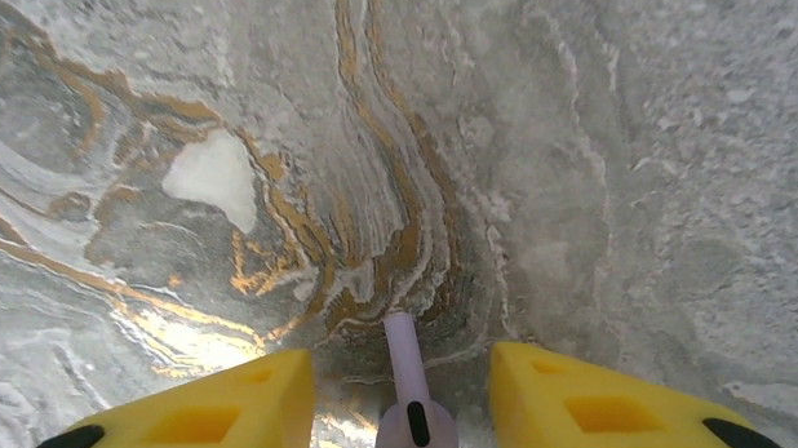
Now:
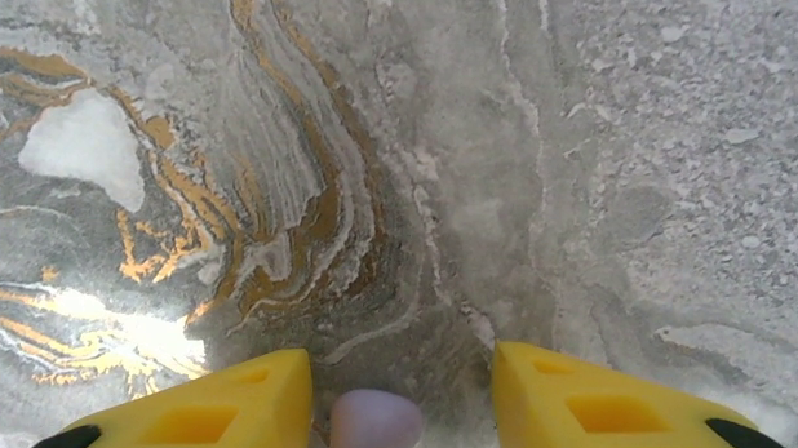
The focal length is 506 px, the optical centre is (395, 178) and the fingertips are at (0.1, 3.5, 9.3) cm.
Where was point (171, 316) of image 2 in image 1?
[268, 327]
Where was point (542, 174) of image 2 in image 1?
[609, 222]
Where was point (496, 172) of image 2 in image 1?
[564, 217]
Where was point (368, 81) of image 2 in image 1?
[451, 131]
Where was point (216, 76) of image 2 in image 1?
[322, 123]
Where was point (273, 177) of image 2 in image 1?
[363, 210]
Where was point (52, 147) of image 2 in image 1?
[188, 176]
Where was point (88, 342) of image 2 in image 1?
[199, 343]
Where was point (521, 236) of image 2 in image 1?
[586, 279]
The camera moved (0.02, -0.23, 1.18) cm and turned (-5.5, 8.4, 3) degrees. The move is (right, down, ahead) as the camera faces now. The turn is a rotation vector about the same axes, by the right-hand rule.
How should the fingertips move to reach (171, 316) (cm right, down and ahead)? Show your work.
In image 1: (268, 327)
Lens distortion: small
Corrected for the turn = (268, 327) rotated by (5.5, -8.4, -3) degrees = (197, 290)
Shift in x = 197 − 171 = 26 px
Pixels from centre = 197 − 395 = -198 px
Depth = (focal length × move right − pixels from centre × move ahead) ÷ shift = (506 × 0.02 − (-198) × 1.18) ÷ 26 = (10.12 − (-233.64)) ÷ 26 = 243.76 ÷ 26 = 9.4 cm
Right of the camera = (x − centre x) × depth ÷ focal length = (171 − 395) × 9.4 ÷ 506 = -4.2 cm
Down from the camera = (y − centre y) × depth ÷ focal length = (316 − 178) × 9.4 ÷ 506 = 2.6 cm
From the fingertips = (right, down, depth) − fingertips = (-4.2, 2.6, 9.4) − (0.1, 3.5, 9.3) = (-4.3, -0.9, 0.1) cm
Between the fingers? maybe
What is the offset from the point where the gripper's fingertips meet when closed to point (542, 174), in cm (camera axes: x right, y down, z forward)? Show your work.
In image 1: (609, 222)
Lens distortion: small
Corrected for the turn = (609, 222) rotated by (5.5, -8.4, -3) degrees = (526, 164)
Shift in x = 526 − 542 = -16 px
Pixels from centre = 526 − 395 = 131 px
Depth = (focal length × move right − pixels from centre × move ahead) ÷ shift = (506 × 0.02 − 131 × 1.18) ÷ (-16) = (10.12 − 154.58) ÷ (-16) = -144.46 ÷ (-16) = 9.0 cm
Right of the camera = (x − centre x) × depth ÷ focal length = (542 − 395) × 9.0 ÷ 506 = 2.6 cm
Down from the camera = (y − centre y) × depth ÷ focal length = (174 − 178) × 9.0 ÷ 506 = -0.1 cm
From the fingertips = (right, down, depth) − fingertips = (2.6, -0.1, 9.0) − (0.1, 3.5, 9.3) = (2.5, -3.6, -0.3) cm
Between the fingers? no
